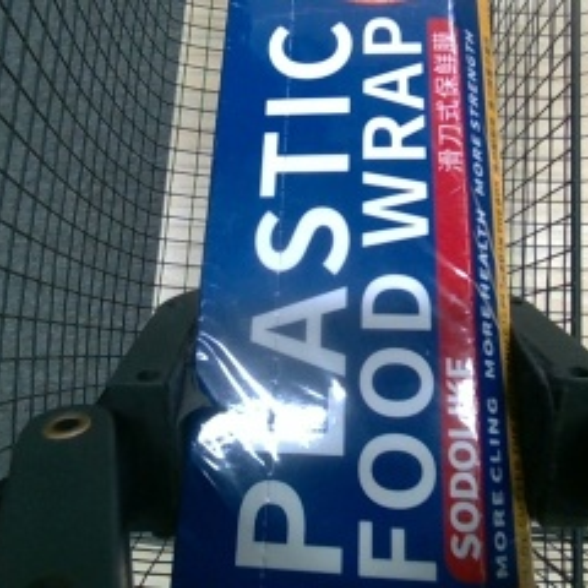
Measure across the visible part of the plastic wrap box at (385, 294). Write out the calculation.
Actual span ≈ 4.6 cm
Endpoints: (202, 294), (496, 294)
Span in pixels = 496 − 202 = 294 px
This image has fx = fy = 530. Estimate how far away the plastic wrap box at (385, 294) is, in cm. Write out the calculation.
Distance = focal length × actual span / span in pixels = 530 × 4.6 / 294 = 8.3 cm
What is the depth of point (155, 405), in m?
0.073
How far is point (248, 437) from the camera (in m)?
0.079
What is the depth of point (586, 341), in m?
0.334
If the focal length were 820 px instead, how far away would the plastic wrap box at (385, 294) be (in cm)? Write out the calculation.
Distance = focal length × actual span / span in pixels = 820 × 4.6 / 294 = 12.8 cm
